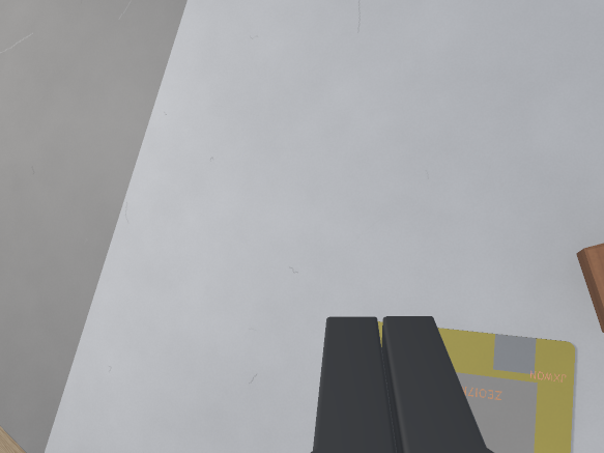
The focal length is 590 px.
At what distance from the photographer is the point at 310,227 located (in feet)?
0.866

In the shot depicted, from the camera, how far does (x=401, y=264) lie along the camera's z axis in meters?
0.248

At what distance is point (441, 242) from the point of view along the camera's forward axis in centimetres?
24.3

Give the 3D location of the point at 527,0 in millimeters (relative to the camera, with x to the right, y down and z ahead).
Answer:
(95, -95, 241)

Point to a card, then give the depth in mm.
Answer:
[517, 394], 225 mm

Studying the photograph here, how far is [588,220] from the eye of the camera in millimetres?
223

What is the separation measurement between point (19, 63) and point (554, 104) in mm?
282

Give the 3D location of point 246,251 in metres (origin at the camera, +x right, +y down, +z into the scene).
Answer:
(-0.026, 0.012, 0.274)

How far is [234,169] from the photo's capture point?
28.1 cm

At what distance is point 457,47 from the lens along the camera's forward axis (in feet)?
0.817

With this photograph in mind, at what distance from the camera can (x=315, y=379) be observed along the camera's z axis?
10.06 inches

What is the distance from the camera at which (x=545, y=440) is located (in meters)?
0.220
